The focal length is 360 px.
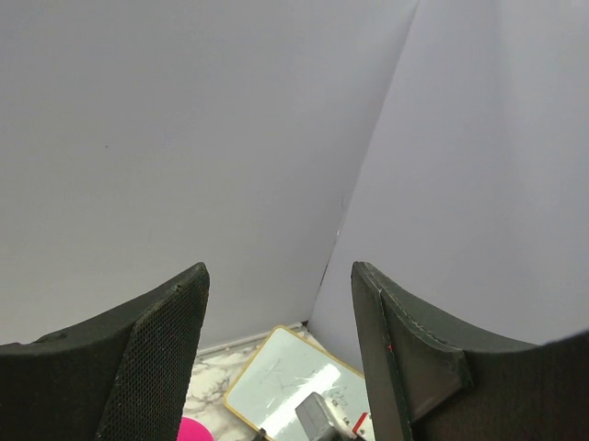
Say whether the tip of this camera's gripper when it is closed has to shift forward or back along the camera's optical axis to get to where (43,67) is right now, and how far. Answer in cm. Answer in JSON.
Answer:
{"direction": "forward", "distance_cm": 32.6}

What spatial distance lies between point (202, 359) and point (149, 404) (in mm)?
865

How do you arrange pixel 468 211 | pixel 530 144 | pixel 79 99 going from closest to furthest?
pixel 79 99 < pixel 530 144 < pixel 468 211

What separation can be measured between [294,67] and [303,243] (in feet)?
1.476

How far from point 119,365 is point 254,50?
2.195ft

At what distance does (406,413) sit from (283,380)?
75.1 centimetres

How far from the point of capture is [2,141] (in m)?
0.484

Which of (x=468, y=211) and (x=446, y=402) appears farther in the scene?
(x=468, y=211)

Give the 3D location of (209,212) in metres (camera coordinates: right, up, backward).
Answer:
(-0.183, 0.026, -0.746)

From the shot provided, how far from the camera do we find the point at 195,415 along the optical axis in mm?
733

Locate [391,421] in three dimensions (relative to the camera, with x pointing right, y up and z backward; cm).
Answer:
(2.4, -5.1, -9.2)

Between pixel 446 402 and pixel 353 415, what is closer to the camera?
pixel 446 402

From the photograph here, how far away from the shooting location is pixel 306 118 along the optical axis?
2.582 ft

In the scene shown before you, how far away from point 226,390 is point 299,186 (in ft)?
1.634

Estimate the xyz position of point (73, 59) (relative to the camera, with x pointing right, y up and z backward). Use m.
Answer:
(-0.309, 0.229, -0.490)

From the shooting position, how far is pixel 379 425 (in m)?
0.105

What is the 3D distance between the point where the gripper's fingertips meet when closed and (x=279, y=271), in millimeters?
825

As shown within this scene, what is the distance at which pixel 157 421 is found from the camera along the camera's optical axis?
93mm

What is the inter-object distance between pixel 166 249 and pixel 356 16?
62.1 cm

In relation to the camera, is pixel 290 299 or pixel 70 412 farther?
pixel 290 299

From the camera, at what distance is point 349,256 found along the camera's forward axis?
3.369 feet

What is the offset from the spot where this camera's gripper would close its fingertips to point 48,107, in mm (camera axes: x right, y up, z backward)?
(-342, 183, -349)

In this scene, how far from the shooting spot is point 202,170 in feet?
2.271

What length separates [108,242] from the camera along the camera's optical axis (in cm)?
64.1

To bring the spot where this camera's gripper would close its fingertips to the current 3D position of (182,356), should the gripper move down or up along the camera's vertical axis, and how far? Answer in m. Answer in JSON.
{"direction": "down", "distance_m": 0.023}

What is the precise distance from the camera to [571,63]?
24.09 inches

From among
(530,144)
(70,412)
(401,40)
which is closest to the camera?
(70,412)
